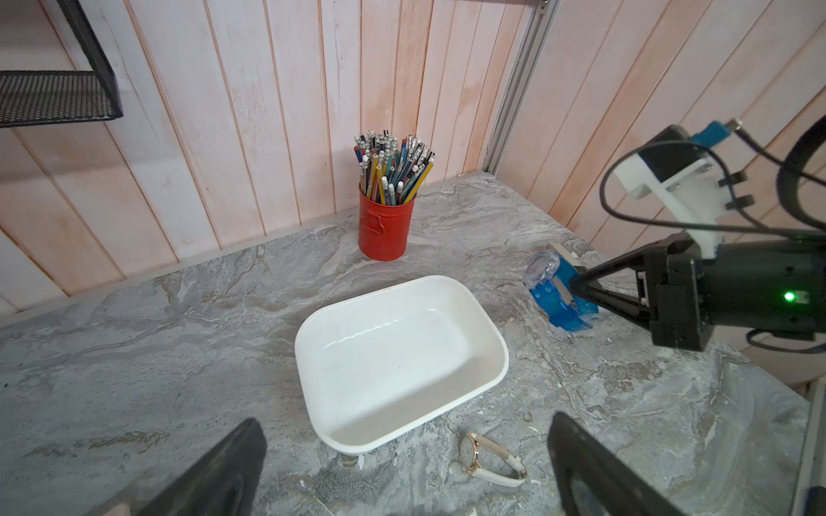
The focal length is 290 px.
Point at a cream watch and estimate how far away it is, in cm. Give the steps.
Pixel: (469, 446)
Endpoints: (459, 447), (525, 479)
Apparent size = sqrt((525 - 459)^2 + (479 - 447)^2) = 73 px
Real size: about 7.9 cm
Depth = focal length * real size / apparent size = 290 * 7.9 / 73 = 31.4 cm
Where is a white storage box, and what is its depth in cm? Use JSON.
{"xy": [400, 351], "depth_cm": 40.0}
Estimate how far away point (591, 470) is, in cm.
7.3
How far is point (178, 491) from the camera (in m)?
0.07
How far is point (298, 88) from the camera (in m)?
0.44
